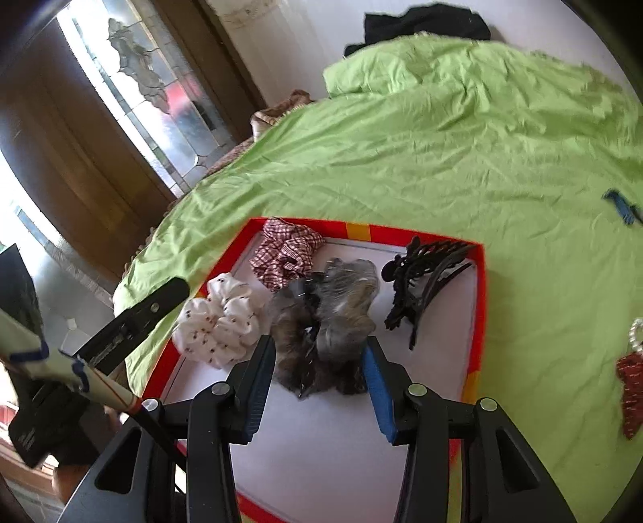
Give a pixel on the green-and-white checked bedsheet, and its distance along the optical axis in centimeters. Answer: green-and-white checked bedsheet not found
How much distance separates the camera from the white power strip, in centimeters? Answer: not in frame
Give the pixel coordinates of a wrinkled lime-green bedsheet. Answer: <442, 141>
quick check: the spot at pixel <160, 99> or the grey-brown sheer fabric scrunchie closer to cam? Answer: grey-brown sheer fabric scrunchie
